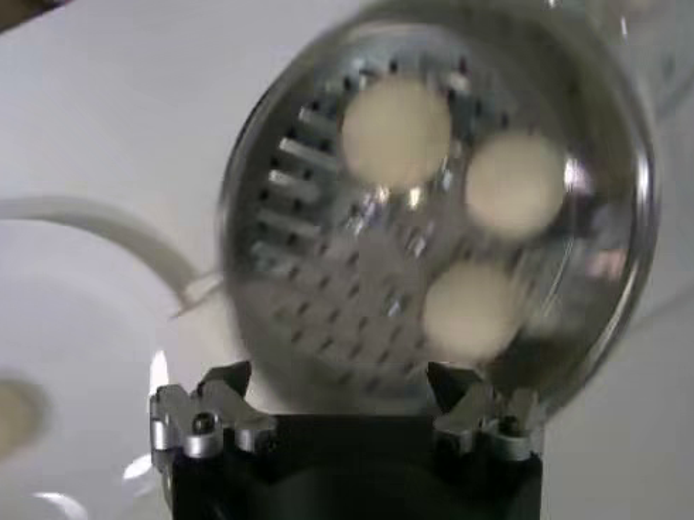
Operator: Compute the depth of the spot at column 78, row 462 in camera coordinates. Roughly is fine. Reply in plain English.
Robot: 46 cm from the camera.
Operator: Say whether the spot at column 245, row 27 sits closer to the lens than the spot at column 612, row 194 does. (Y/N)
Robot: N
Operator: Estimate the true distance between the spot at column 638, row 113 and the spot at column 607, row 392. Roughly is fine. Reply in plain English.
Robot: About 36 cm.
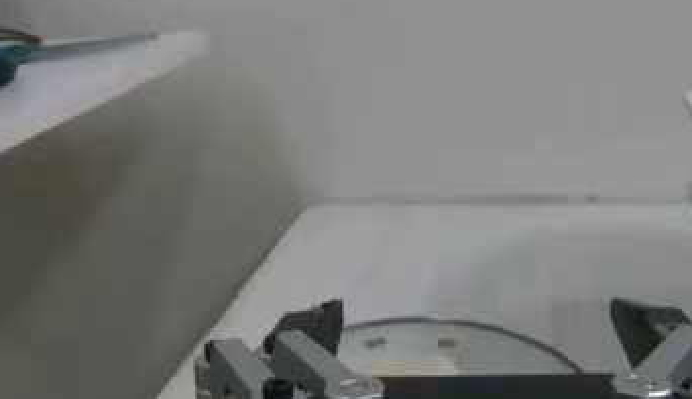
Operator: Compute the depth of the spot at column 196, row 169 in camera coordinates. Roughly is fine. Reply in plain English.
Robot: 82 cm from the camera.
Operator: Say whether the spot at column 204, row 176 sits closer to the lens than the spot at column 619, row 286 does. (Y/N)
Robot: N
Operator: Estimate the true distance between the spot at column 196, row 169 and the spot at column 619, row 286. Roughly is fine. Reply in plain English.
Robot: About 50 cm.
